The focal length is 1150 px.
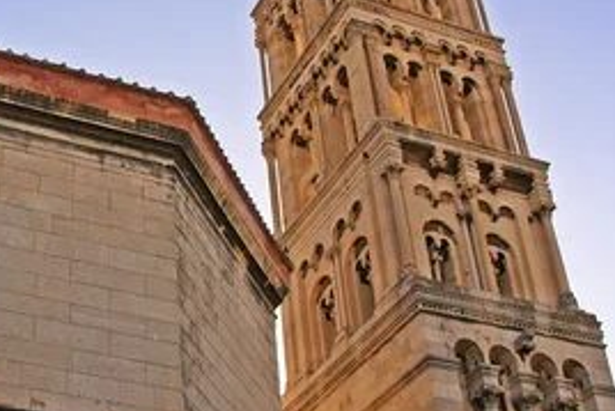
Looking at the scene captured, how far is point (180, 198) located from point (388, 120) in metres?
16.1

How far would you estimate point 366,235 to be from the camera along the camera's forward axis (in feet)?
99.7

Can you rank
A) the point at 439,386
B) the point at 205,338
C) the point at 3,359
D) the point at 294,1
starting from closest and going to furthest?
1. the point at 3,359
2. the point at 205,338
3. the point at 439,386
4. the point at 294,1

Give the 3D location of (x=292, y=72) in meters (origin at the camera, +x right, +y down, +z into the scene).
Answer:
(-0.49, -4.29, 37.20)

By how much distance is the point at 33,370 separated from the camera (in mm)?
12487

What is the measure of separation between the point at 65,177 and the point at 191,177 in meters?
2.07

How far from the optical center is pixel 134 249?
1421cm

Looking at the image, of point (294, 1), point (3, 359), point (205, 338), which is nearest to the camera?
point (3, 359)

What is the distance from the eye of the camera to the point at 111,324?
1337 cm

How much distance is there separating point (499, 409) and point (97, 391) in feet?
49.9

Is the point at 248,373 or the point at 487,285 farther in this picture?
the point at 487,285

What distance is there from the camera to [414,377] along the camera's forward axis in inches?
1033

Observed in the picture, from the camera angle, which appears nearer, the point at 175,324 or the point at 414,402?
the point at 175,324

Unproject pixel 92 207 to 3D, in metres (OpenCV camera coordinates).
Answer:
(-2.69, 0.03, 14.25)

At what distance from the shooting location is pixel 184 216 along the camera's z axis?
15.3 metres

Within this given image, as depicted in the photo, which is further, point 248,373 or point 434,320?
point 434,320

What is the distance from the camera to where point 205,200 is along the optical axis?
16.3 metres

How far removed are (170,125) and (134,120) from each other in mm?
665

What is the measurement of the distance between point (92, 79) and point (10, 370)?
15.0 ft

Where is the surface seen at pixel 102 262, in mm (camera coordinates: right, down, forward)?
(-2493, 699, 13817)

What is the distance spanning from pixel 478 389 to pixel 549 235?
21.2 ft

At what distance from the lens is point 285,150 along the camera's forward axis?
120ft

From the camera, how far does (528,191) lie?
32.4 metres
